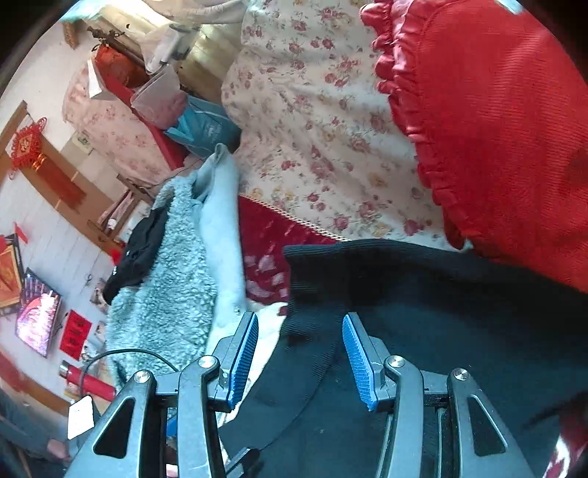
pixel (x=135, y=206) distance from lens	103.5 centimetres.
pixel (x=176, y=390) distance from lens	6.3 centimetres.
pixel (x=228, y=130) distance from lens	72.9 centimetres.
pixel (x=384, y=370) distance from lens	7.5 centimetres.
